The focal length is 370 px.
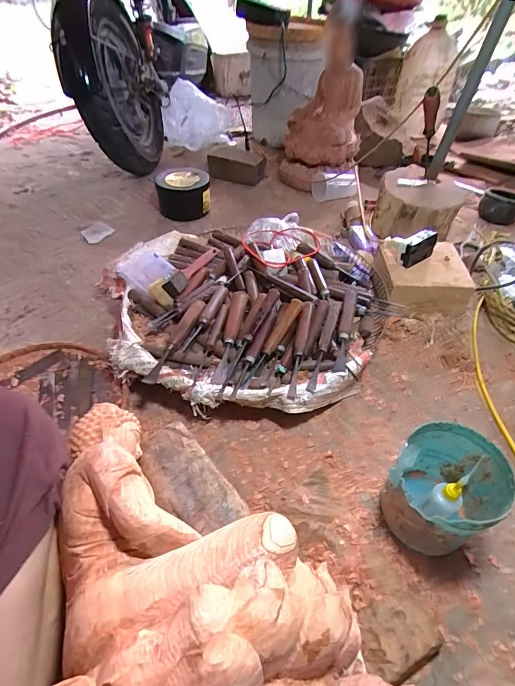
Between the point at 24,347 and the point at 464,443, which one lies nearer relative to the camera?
the point at 464,443

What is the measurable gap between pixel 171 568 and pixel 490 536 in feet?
1.324

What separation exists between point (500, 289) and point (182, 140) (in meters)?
1.398

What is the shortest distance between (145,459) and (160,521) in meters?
0.153

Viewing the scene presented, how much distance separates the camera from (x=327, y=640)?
221 mm

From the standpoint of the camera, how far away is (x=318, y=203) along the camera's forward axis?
3.491 feet

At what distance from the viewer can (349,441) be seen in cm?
54.1

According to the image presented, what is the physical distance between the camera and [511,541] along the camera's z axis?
444 mm

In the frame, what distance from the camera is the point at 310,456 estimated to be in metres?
0.524

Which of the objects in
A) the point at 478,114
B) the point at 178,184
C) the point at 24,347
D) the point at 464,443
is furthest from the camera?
the point at 478,114

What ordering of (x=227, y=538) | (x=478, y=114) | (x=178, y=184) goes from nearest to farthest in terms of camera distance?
(x=227, y=538) → (x=178, y=184) → (x=478, y=114)

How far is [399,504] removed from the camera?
40.9cm

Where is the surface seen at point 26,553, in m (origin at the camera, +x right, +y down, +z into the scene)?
(-0.177, 0.161, 0.282)

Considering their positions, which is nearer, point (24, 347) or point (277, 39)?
point (24, 347)

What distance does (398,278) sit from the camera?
2.279 feet

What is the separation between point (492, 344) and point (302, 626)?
623 millimetres

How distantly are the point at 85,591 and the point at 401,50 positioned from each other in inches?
77.72

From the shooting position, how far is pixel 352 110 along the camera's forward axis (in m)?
1.069

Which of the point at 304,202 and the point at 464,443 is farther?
the point at 304,202

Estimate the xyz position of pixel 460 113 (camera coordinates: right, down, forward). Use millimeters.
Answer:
(450, -508, 815)

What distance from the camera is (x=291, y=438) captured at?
0.548 m

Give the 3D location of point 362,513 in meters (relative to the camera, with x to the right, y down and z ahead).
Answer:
(0.132, 0.216, 0.464)

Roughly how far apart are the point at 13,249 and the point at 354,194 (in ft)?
3.091
